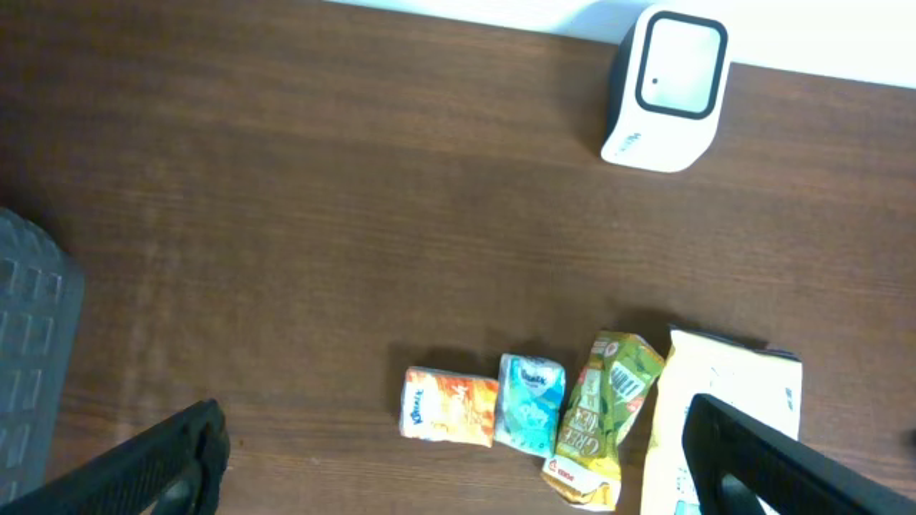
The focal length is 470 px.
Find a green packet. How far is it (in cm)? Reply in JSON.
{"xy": [624, 365], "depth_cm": 35.9}
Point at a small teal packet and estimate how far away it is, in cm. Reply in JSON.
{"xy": [533, 376], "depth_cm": 37.5}
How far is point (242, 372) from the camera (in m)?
0.384
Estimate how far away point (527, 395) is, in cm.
37.1
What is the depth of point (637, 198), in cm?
45.6
